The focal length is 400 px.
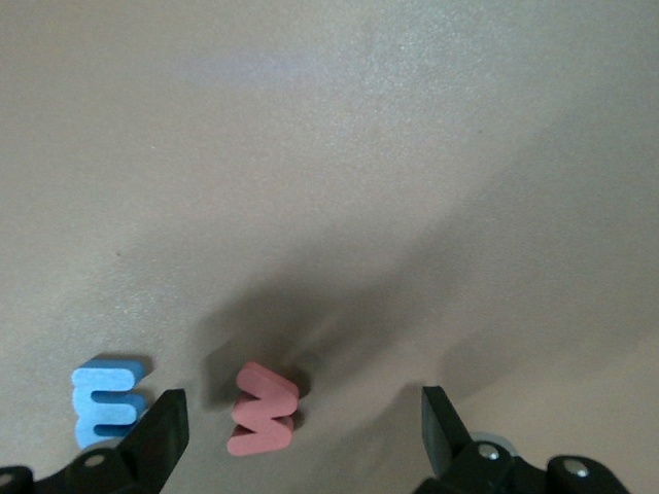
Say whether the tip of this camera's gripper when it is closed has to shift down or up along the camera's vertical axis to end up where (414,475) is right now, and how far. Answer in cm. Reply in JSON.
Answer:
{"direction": "down", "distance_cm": 3.4}

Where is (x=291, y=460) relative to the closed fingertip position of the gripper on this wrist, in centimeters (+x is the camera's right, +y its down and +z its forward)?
(-0.5, 2.7, -0.2)

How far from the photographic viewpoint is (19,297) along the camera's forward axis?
0.153 meters

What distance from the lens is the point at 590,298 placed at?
0.152m

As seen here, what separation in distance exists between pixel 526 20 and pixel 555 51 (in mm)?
15

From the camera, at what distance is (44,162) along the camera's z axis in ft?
0.479

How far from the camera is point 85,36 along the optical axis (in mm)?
140

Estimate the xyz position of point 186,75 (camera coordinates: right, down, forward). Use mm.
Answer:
(-52, -62, 142)

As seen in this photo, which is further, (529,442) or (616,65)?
(529,442)

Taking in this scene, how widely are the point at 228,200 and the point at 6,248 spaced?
88mm

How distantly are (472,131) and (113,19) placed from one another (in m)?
0.133

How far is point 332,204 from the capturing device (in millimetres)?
148

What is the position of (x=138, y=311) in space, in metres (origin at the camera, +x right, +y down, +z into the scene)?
(-0.075, 0.024, 0.154)

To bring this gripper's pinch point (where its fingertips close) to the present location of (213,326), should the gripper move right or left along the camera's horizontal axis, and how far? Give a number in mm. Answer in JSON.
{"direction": "left", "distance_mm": 35}

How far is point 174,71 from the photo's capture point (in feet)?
0.464

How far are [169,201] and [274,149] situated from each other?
44 millimetres

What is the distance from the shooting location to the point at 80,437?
152 mm

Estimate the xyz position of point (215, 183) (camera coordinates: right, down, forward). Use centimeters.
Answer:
(-4.3, -2.4, 14.7)

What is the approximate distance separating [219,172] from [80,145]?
52 mm

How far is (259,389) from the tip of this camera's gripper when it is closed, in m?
0.023

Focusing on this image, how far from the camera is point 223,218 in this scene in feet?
0.487

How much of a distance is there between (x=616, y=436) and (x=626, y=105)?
0.130 meters

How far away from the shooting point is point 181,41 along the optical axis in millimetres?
140
